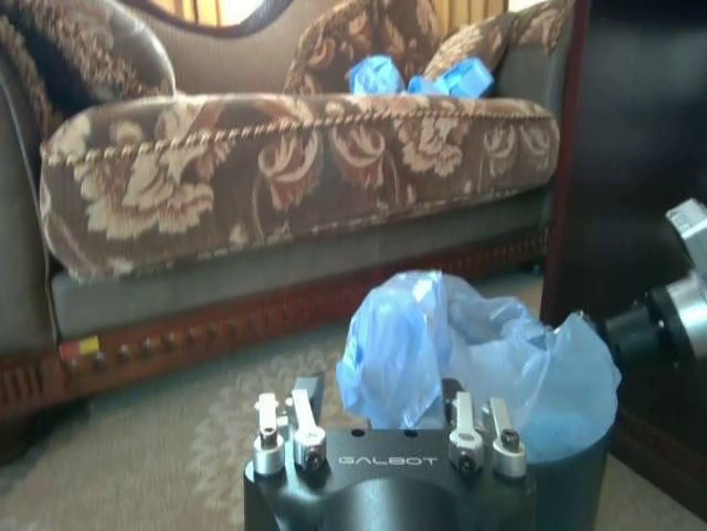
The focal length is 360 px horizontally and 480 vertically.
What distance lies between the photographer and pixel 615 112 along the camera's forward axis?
1.985ft

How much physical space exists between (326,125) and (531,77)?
83.7 cm

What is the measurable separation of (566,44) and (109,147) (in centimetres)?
127.1

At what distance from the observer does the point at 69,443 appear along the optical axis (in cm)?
68.3

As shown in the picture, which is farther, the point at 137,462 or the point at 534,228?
the point at 534,228

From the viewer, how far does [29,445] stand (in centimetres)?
67.0

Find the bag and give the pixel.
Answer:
(402, 344)

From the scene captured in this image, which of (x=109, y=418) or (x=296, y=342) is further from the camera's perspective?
(x=296, y=342)

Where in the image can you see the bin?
[568,481]

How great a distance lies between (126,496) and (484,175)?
3.057ft

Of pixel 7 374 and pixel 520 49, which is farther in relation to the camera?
pixel 520 49

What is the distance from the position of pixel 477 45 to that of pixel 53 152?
1222mm

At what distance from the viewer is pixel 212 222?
64.2cm

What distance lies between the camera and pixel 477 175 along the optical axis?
94.5cm

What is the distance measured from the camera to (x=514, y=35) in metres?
1.254

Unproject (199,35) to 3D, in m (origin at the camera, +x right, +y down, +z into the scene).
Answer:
(-0.625, -0.681, 1.403)

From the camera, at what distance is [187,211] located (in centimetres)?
62.0

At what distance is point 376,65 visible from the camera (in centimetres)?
127.5

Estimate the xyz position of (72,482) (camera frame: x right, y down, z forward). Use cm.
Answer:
(-48.9, 27.4, 60.9)
